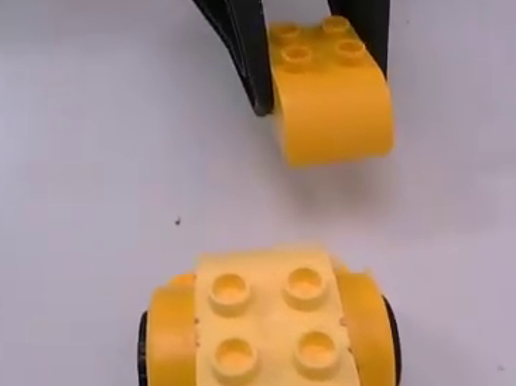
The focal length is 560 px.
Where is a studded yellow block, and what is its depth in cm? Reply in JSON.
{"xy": [331, 91], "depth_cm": 15.8}
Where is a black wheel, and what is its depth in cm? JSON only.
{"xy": [143, 324], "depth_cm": 13.1}
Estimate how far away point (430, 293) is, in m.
0.169
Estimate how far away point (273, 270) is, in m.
0.125
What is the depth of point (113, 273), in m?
0.175
